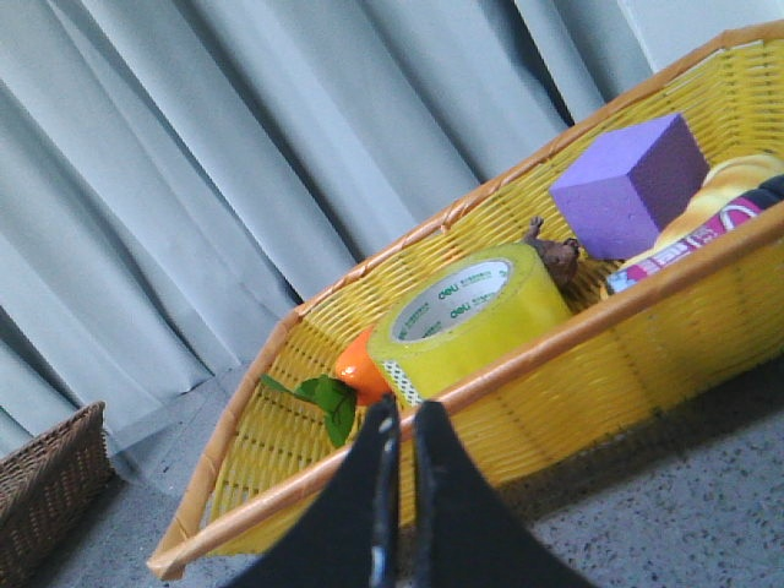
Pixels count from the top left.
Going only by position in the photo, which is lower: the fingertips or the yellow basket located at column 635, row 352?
The fingertips.
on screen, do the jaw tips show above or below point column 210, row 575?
Above.
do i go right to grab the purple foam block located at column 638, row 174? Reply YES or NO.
YES.
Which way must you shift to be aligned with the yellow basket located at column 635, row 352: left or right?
Right.
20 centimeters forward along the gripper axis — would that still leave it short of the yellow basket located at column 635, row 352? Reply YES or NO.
NO.
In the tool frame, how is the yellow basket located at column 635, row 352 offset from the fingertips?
Right: 82 millimeters, down: 25 millimeters, forward: 86 millimeters.
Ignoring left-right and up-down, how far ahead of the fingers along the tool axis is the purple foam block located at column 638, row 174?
222 millimeters.
